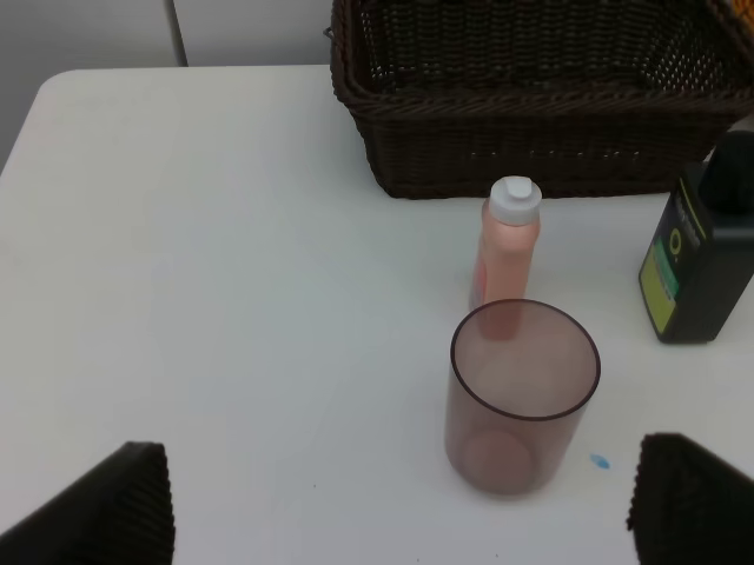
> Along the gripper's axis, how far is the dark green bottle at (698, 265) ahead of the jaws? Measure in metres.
That'd be 0.273 m.
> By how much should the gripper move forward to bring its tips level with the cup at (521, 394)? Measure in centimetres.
24.7 cm ahead.
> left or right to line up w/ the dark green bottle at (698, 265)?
Hmm, right.
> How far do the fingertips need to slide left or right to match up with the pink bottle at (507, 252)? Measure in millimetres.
Probably 68 mm right.
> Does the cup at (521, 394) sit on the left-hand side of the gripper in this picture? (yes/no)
no
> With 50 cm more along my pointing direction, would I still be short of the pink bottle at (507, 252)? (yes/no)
no
